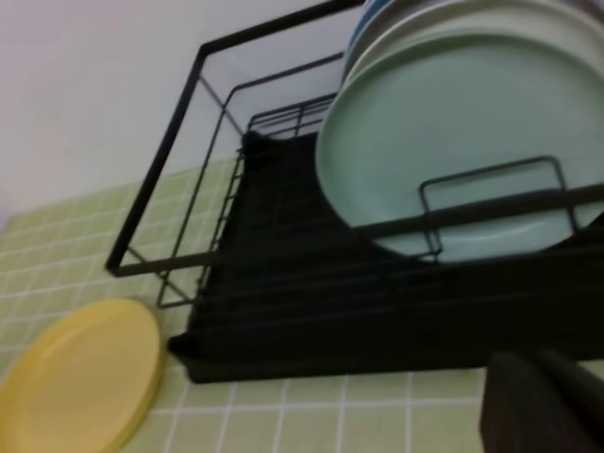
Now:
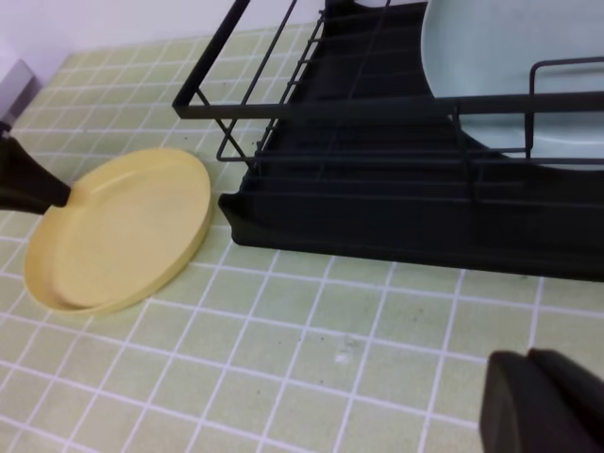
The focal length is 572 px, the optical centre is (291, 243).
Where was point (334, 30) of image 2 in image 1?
[254, 165]
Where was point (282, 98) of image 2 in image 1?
[214, 234]
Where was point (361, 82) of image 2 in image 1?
[286, 207]
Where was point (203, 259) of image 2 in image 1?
[162, 405]
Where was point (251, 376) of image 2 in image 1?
out of view
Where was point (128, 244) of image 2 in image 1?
[86, 404]
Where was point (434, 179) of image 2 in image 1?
[366, 289]
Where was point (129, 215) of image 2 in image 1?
[84, 373]
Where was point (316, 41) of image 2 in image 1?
[239, 178]
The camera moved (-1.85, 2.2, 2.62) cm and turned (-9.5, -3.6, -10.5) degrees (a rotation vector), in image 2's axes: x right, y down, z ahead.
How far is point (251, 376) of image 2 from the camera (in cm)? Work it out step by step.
Same point in image 1: out of view, so can't triangulate
Depth by eye ≈ 39.3 cm
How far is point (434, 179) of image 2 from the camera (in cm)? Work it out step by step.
Same point in image 1: (366, 289)
Lens distortion: small
Without the rotation = (366, 289) rotated by (9.5, 3.6, 10.5) degrees = (402, 211)
Parallax in x = 402 - 434 = -32 px
Pixels from centre = 402 - 291 = 111 px
Depth = (focal length * move right - pixels from centre * move ahead) / parallax = (572 * (-1.85) - 111 * 2.62) / (-32) = (-1058.2 - 290.82) / (-32) = -1349.02 / (-32) = 42.2 cm
